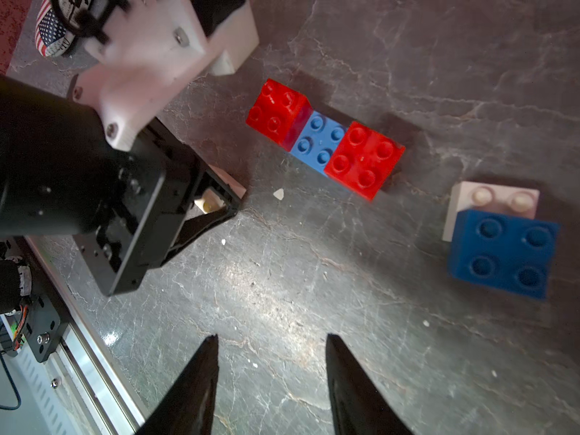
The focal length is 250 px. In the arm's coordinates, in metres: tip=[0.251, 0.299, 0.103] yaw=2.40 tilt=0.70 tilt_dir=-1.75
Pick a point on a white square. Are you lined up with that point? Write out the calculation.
White square: pixel (515, 201)
Spot straight below the gripper: (321, 301)
Offset right in the image ≈ 0.103 m
Offset up in the image ≈ 0.059 m
Image right, in the arm's axes = (cos(yaw), sin(yaw)) = (cos(2.40), sin(2.40)) = (-0.737, 0.675)
Image up, in the arm's axes = (-sin(yaw), cos(yaw)) = (-0.675, -0.737)
Move = offset right × image right + offset up × image up = 0.103 × (-0.737, 0.675) + 0.059 × (-0.675, -0.737) = (-0.116, 0.026) m
New position = tip + move = (0.251, 0.299) + (-0.116, 0.026) = (0.135, 0.325) m
Length of the move = √((-0.116)² + 0.026²) = 0.119 m
Lined up (within 0.02 m)? 0.119 ≥ 0.02, so no
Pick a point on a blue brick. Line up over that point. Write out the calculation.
Blue brick: pixel (503, 248)
Spot straight below the gripper: (321, 301)
Offset right in the image ≈ 0.092 m
Offset up in the image ≈ 0.038 m
Image right, in the arm's axes = (cos(yaw), sin(yaw)) = (cos(2.40), sin(2.40)) = (-0.737, 0.675)
Image up, in the arm's axes = (-sin(yaw), cos(yaw)) = (-0.675, -0.737)
Move = offset right × image right + offset up × image up = 0.092 × (-0.737, 0.675) + 0.038 × (-0.675, -0.737) = (-0.093, 0.034) m
New position = tip + move = (0.251, 0.299) + (-0.093, 0.034) = (0.158, 0.333) m
Length of the move = √((-0.093)² + 0.034²) = 0.099 m
Lined up to begin with (within 0.02 m)? 0.099 ≥ 0.02, so no
